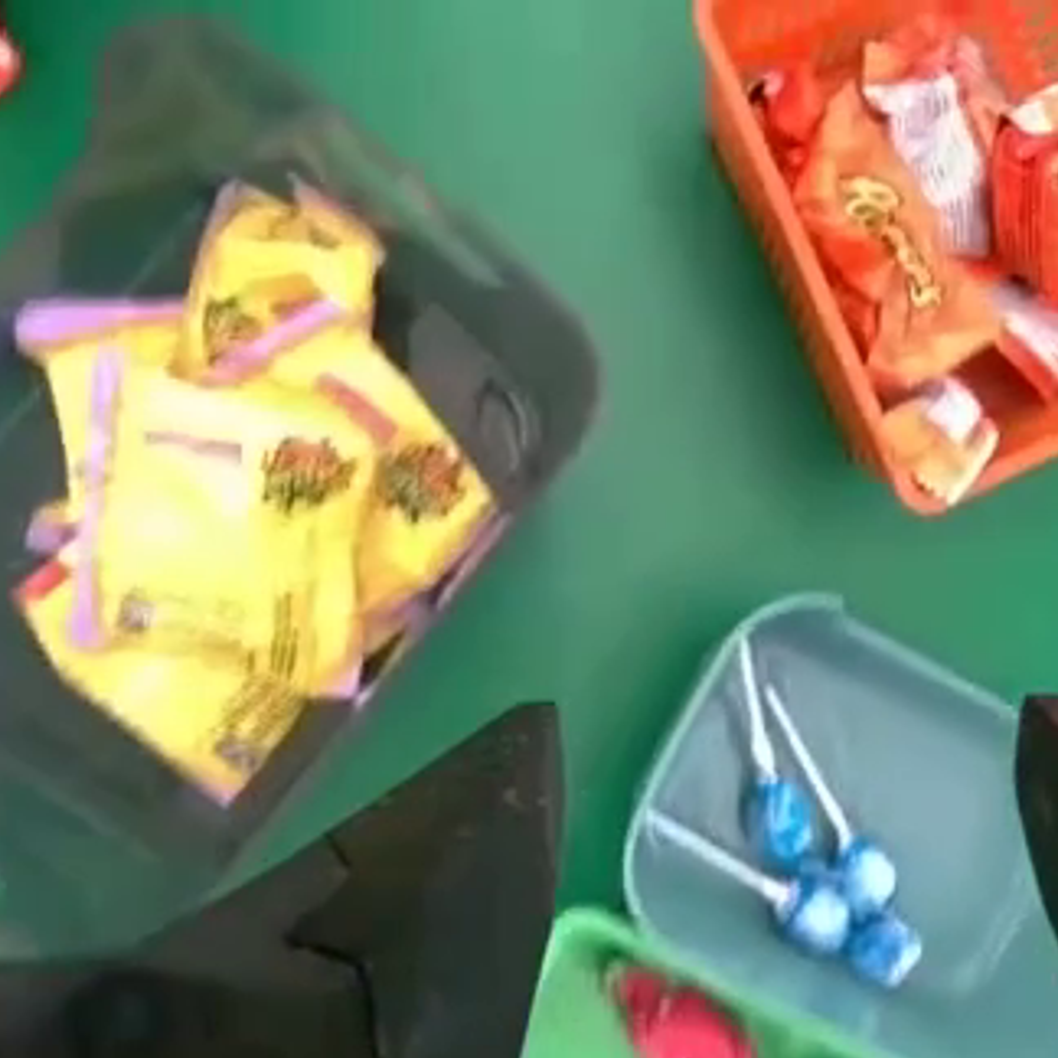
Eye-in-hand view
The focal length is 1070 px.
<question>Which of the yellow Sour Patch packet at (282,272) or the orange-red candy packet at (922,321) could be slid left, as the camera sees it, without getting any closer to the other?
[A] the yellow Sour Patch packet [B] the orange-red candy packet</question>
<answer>[A]</answer>
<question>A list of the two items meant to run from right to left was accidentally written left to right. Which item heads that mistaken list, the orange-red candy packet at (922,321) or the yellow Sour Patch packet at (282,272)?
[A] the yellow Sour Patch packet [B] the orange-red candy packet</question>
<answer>[A]</answer>
